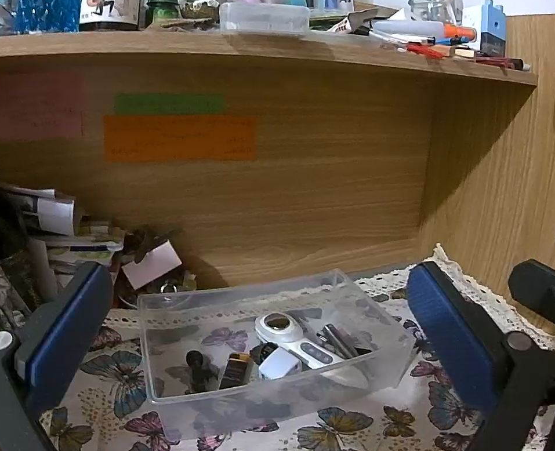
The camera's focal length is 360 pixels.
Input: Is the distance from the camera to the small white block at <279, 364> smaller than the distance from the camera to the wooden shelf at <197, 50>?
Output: No.
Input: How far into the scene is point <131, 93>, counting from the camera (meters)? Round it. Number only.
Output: 0.41
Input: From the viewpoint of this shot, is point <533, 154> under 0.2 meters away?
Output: No.
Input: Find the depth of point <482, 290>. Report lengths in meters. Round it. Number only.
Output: 0.48
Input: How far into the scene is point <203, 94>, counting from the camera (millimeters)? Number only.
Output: 437
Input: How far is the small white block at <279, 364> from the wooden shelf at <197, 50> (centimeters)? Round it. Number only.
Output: 31
